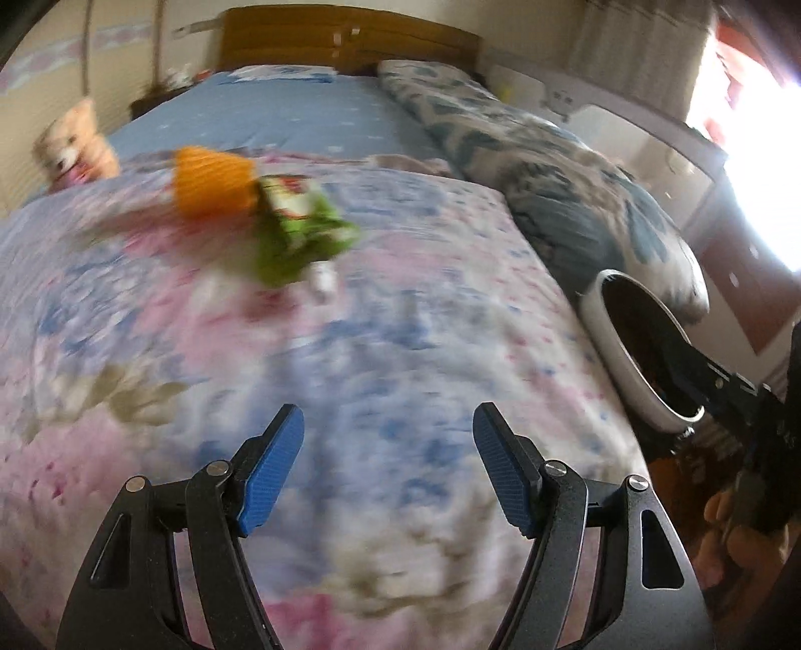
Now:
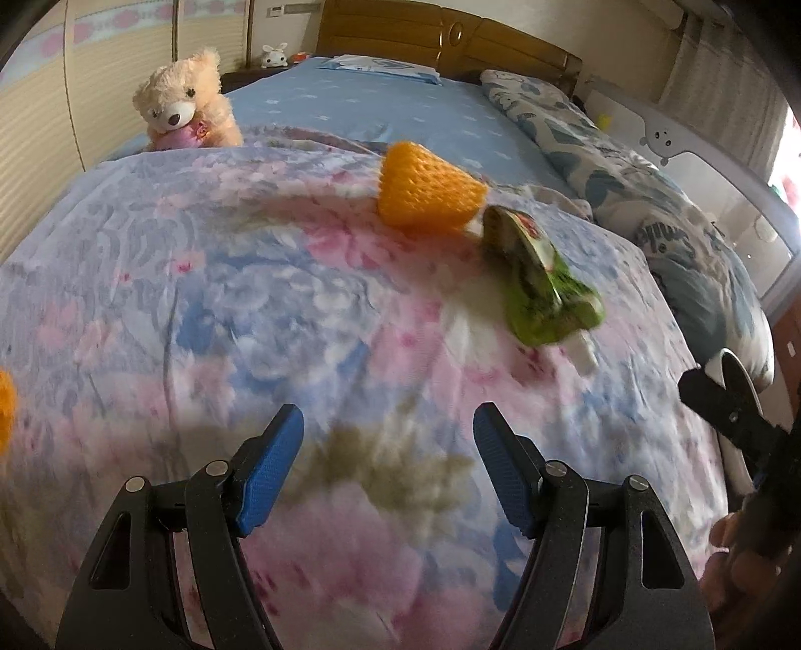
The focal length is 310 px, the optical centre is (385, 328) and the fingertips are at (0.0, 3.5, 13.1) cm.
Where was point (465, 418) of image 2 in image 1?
[190, 354]
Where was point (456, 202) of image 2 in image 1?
[224, 183]
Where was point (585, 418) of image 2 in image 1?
[327, 347]
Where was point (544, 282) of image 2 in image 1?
[282, 226]
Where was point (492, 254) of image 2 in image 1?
[268, 218]
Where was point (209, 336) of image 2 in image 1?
[55, 323]
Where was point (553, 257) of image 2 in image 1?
[316, 205]
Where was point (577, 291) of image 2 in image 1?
[324, 228]
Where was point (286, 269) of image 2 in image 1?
[106, 267]
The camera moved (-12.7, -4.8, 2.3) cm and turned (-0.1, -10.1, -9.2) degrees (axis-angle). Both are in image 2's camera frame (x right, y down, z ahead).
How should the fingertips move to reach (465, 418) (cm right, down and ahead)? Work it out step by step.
In image 1: (190, 354)
Lens distortion: too large to triangulate
Depth: about 14.8 cm
Right of the camera: about 4.0 cm
Down from the camera: about 4.5 cm
Offset = (right, down, depth) - fingertips = (4.0, 4.5, 14.8) - (0.0, 3.5, 13.1) = (4.0, 1.0, 1.7) cm
Between the fingers? maybe
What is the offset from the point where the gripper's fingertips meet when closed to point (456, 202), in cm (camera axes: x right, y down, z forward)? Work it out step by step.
In image 1: (224, 183)
Lens distortion: too large to triangulate
Depth: about 20.9 cm
Right of the camera: about 5.2 cm
Down from the camera: about -9.2 cm
Offset = (right, down, depth) - fingertips = (5.2, -9.2, 20.9) - (0.0, 3.5, 13.1) = (5.2, -12.7, 7.8) cm
Between the fingers? no
